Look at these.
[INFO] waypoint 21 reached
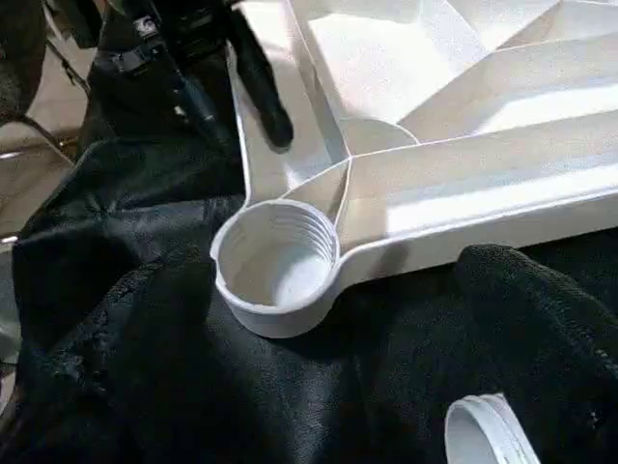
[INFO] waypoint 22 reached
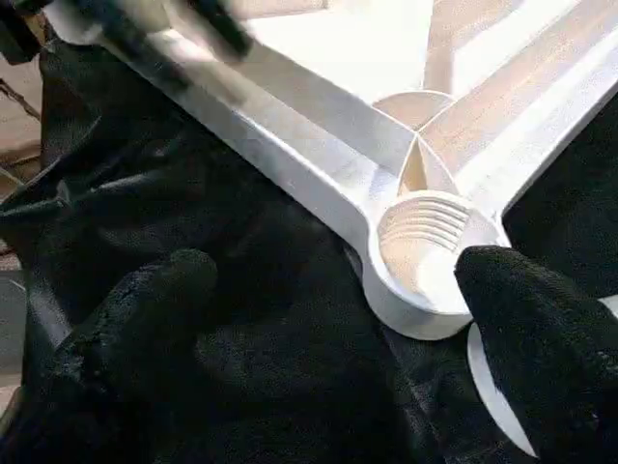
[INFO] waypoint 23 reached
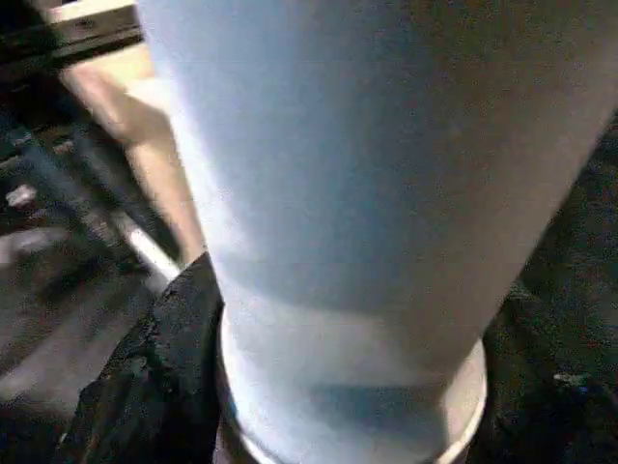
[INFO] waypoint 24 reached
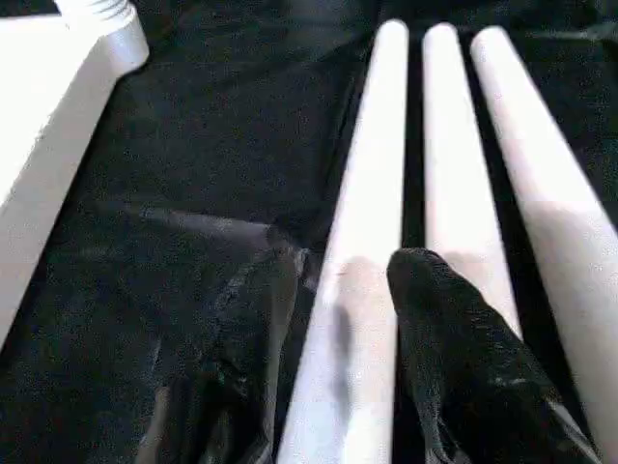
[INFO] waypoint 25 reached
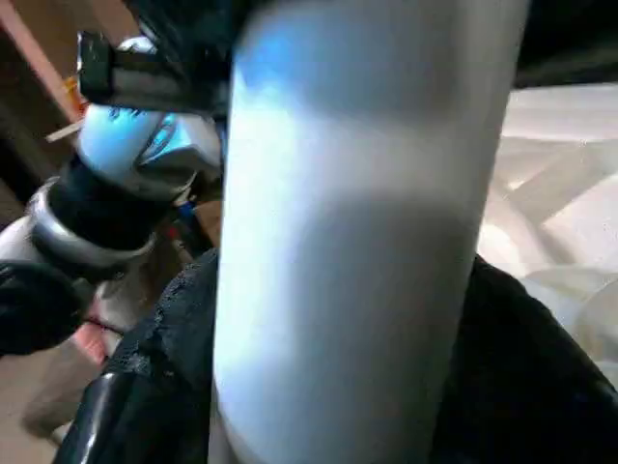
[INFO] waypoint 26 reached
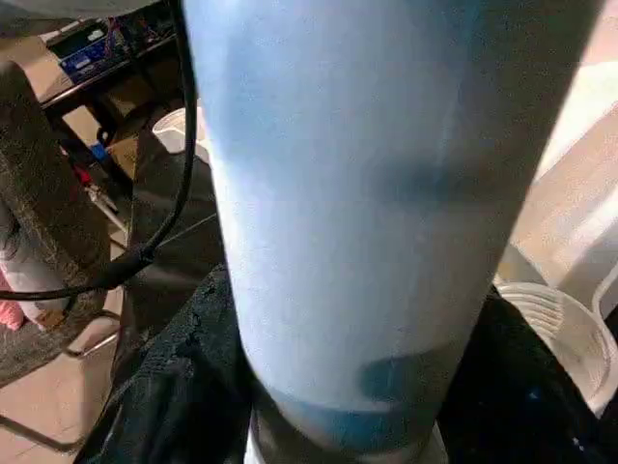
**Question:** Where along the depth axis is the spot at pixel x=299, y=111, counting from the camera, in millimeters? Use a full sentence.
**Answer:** The estimated depth of the spot at pixel x=299, y=111 from the camera is 45mm.

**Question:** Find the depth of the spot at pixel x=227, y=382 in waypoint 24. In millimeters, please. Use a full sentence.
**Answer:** The depth at the spot at pixel x=227, y=382 in waypoint 24 is 70mm.

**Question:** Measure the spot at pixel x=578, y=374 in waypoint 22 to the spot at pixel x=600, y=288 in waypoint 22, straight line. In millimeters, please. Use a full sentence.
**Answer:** The segment joining the spot at pixel x=578, y=374 in waypoint 22 and the spot at pixel x=600, y=288 in waypoint 22 has a length of 179mm.

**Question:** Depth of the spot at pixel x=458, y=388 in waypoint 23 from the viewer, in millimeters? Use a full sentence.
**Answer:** Seen from the camera, the spot at pixel x=458, y=388 in waypoint 23 lies at a depth of 72mm.

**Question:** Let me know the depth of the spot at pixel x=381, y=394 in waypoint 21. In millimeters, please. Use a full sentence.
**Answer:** The spot at pixel x=381, y=394 in waypoint 21 is at a depth of 164mm.

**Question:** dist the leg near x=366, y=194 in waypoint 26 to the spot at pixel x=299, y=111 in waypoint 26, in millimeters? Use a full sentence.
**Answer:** In the real scene, the leg near x=366, y=194 in waypoint 26 and the spot at pixel x=299, y=111 in waypoint 26 are separated by 13mm, point to point.

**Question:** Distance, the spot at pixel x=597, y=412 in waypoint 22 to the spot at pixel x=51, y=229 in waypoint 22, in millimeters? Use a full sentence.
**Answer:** The spot at pixel x=597, y=412 in waypoint 22 and the spot at pixel x=51, y=229 in waypoint 22 are 239mm apart.

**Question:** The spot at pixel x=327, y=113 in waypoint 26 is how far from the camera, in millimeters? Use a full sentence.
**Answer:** In camera coordinates, the spot at pixel x=327, y=113 in waypoint 26 has a depth of 45mm.

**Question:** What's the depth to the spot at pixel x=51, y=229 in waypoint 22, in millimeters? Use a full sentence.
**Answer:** In camera coordinates, the spot at pixel x=51, y=229 in waypoint 22 has a depth of 206mm.

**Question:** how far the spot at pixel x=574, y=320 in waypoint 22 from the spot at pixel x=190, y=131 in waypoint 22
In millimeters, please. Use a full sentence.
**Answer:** A straight line from the spot at pixel x=574, y=320 in waypoint 22 to the spot at pixel x=190, y=131 in waypoint 22 would be 242mm long.

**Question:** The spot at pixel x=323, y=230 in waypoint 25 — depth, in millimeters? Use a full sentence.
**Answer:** The distance from the camera to the spot at pixel x=323, y=230 in waypoint 25 is 53mm.

